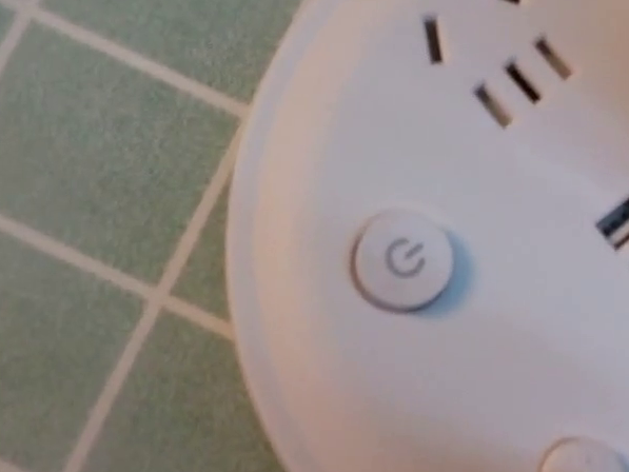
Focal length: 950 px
In the real scene, the surface at x=431, y=423 and the surface at x=15, y=364 are separated by 0.078 m, point to point.
Relative to the camera, the surface at x=210, y=351 sits at a depth of 0.173 m.
The depth of the surface at x=431, y=423 is 0.140 m.
